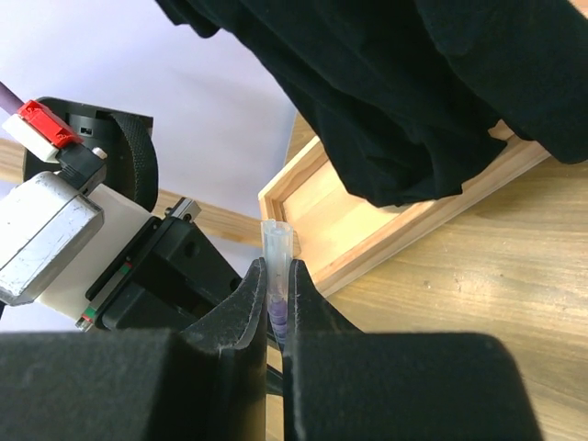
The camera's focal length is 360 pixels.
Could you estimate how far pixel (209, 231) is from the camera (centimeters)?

52.4

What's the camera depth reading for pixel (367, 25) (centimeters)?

22.9

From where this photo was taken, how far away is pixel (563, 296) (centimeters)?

33.8

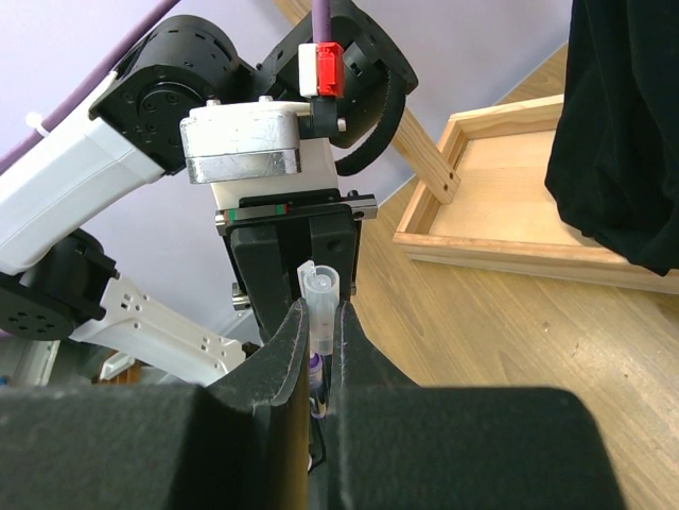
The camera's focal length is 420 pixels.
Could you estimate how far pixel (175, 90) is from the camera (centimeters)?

21.1

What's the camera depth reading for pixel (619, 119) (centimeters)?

31.5

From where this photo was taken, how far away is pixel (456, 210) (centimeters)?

61.1

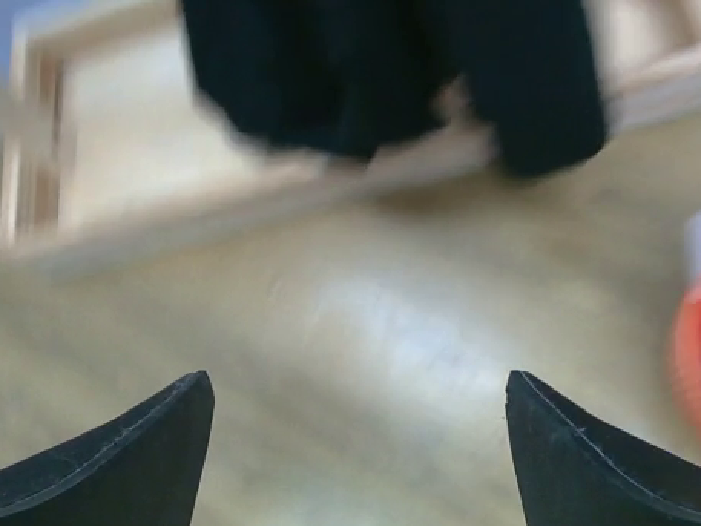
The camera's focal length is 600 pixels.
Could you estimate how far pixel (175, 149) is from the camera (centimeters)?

55.1

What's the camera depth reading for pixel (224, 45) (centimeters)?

45.2

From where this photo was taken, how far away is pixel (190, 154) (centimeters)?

54.3

